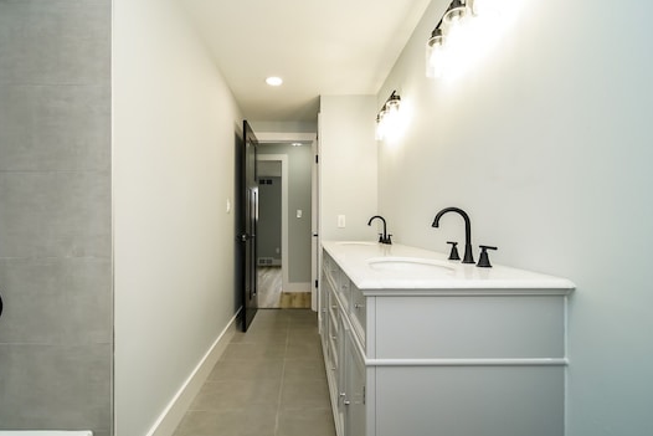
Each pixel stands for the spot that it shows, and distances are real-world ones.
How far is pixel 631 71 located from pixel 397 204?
5.79ft

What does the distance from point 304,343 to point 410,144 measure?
6.27ft

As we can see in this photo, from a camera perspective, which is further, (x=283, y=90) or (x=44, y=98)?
(x=283, y=90)

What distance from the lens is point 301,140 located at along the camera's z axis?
3.91m

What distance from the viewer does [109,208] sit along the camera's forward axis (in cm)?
108

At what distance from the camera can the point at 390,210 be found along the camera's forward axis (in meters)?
2.72

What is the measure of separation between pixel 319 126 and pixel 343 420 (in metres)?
2.64

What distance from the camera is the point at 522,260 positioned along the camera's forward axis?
1.12m

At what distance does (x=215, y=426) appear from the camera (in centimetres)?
160

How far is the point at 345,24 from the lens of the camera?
81.8 inches

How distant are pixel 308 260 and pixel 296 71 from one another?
2.98m

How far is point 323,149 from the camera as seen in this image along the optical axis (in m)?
3.14

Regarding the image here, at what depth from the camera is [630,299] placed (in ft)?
2.52

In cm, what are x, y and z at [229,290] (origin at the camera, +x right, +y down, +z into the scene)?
(-96, 70, 292)

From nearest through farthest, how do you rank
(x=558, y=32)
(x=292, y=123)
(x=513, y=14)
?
1. (x=558, y=32)
2. (x=513, y=14)
3. (x=292, y=123)

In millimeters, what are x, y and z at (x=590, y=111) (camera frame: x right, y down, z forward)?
(694, -282, 878)

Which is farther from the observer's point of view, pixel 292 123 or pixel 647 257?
pixel 292 123

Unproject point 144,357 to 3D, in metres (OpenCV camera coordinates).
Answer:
(-0.80, 0.61, 1.29)

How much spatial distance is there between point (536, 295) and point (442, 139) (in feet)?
3.45

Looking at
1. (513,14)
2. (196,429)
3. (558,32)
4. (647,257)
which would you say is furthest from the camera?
(196,429)

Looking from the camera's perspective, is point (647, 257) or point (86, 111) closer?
point (647, 257)

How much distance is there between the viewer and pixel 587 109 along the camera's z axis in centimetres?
89

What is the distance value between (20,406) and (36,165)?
884 mm
